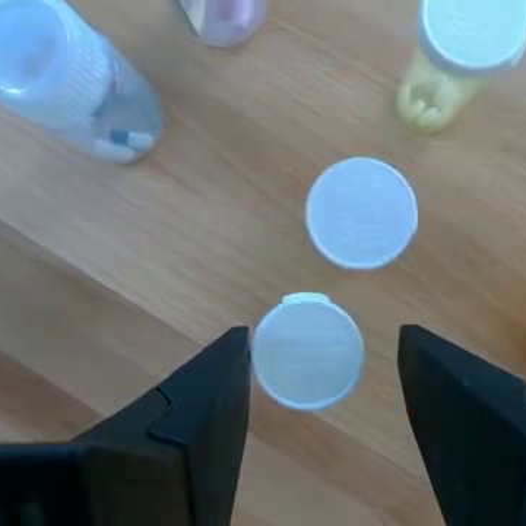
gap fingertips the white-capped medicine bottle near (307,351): 3.0 cm
